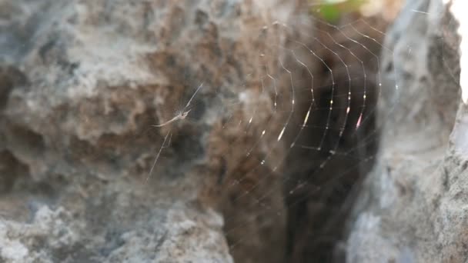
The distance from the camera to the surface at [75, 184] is twenty-nine centimetres.
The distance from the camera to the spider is thirty centimetres.
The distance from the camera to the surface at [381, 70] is thirty-five centimetres.
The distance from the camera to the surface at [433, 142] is thirty-one centimetres.
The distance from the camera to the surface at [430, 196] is twenty-eight centimetres.
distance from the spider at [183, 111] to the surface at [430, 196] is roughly nine centimetres
